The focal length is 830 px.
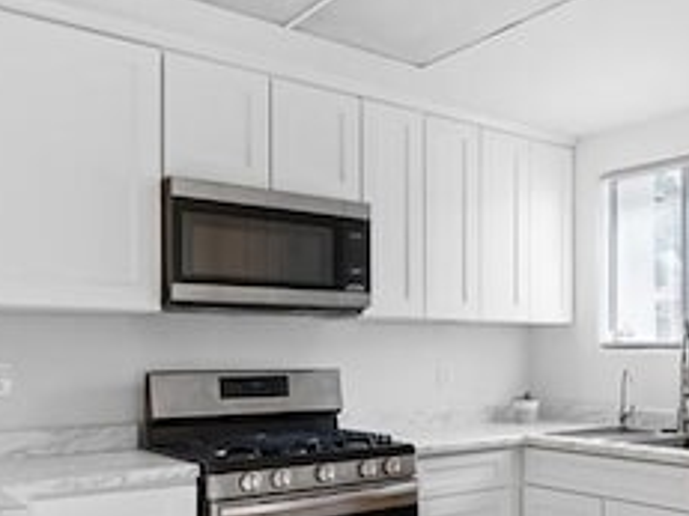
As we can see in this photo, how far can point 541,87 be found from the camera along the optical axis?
11.2 ft

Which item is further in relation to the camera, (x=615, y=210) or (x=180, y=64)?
(x=615, y=210)

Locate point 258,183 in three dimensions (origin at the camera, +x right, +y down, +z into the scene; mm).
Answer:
(-282, -260, 3282)

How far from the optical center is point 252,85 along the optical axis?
3291 millimetres

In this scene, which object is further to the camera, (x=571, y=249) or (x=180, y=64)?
(x=571, y=249)

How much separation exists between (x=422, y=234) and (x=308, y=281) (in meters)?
0.64

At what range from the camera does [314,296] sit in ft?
10.7

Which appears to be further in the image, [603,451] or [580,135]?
[580,135]

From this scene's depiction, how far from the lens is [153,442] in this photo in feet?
10.4

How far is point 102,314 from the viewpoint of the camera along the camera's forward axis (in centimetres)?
326

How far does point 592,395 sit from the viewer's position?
3.93 m

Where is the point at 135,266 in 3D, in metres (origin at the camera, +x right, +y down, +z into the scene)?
(-0.66, 0.05, 3.03)

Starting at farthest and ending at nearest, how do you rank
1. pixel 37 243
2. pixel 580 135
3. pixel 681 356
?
pixel 580 135, pixel 681 356, pixel 37 243

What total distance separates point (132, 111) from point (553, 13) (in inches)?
56.7

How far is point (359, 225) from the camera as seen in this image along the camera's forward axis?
3388 millimetres

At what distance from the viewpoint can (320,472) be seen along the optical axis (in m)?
2.84

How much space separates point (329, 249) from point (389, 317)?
0.45 meters

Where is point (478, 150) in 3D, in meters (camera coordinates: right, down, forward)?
(0.65, -0.49, 3.87)

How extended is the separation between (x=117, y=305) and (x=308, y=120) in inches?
39.8

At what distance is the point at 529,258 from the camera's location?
13.1ft

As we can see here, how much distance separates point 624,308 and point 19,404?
102 inches

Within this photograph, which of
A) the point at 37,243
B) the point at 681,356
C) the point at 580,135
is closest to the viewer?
the point at 37,243

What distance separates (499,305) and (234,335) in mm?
1216
